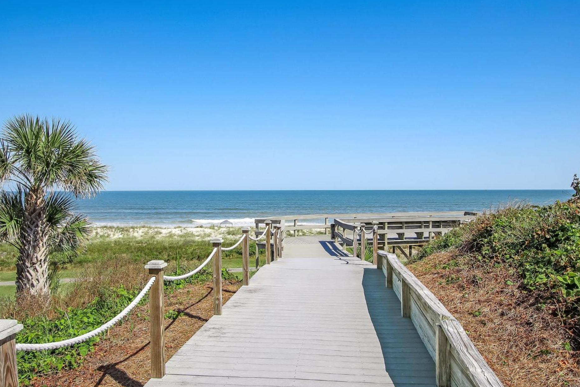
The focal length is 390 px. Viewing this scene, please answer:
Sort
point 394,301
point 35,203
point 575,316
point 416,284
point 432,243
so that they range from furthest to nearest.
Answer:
point 432,243 > point 35,203 > point 394,301 > point 416,284 > point 575,316

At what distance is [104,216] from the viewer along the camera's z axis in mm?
60610

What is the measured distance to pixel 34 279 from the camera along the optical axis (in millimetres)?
8786

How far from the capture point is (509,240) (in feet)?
22.8

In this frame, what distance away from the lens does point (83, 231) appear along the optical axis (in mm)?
10102

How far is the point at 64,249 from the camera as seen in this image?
9734 millimetres

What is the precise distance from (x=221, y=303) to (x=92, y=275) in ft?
15.6

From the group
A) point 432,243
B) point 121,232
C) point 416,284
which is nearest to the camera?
point 416,284

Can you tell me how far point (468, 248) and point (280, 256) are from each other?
253 inches

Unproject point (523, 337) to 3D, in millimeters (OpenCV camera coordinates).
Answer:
(2722, 1672, 4528)

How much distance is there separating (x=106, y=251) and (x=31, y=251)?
12208 millimetres

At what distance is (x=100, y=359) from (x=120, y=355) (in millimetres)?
248

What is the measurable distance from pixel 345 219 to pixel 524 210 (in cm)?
913

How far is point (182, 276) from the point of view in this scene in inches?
183

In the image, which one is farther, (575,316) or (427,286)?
(427,286)

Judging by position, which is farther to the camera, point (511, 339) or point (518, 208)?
point (518, 208)

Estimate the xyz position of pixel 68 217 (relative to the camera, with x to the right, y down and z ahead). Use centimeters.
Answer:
(-555, 60, 986)

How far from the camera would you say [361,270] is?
10156 millimetres

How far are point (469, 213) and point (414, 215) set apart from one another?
7.87ft

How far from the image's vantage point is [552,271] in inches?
208

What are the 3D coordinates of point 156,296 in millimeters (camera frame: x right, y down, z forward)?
(-1415, 1096, 4145)

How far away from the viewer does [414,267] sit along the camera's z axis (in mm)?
9245

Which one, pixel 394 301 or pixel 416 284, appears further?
pixel 394 301
